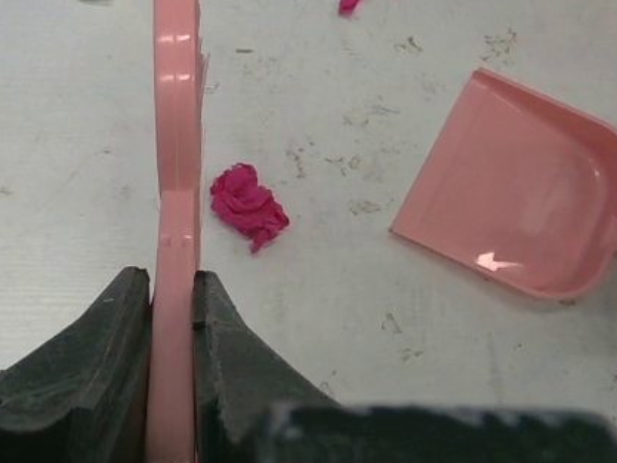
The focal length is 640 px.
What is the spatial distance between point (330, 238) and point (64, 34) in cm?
23.5

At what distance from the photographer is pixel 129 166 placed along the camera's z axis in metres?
0.414

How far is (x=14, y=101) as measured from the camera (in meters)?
0.407

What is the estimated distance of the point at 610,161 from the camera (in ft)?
1.600

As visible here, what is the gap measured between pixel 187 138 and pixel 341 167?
1.022 ft

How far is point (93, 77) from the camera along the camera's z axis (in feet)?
1.394

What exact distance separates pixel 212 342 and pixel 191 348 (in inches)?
0.80

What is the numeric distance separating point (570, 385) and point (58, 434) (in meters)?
0.438

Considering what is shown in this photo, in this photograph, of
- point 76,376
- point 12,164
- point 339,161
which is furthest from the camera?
point 339,161

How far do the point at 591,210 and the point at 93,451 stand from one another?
1.528ft

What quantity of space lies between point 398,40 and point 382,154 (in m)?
0.094

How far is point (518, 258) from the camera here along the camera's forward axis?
45.9cm

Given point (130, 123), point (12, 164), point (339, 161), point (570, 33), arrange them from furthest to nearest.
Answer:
point (570, 33), point (339, 161), point (130, 123), point (12, 164)

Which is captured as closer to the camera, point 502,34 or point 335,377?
point 335,377

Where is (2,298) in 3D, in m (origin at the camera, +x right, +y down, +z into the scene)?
(-0.189, 0.042, 0.373)

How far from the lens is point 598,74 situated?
0.516m

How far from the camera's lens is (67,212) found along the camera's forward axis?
1.301 feet

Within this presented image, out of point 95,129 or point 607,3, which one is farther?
point 607,3

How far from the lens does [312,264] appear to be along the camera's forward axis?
16.75 inches

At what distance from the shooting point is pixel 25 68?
415mm

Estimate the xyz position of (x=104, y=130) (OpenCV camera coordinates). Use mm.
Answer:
(-138, -68, 417)

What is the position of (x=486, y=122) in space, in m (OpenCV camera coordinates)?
(0.124, -0.079, 0.484)

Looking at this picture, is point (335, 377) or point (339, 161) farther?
point (339, 161)
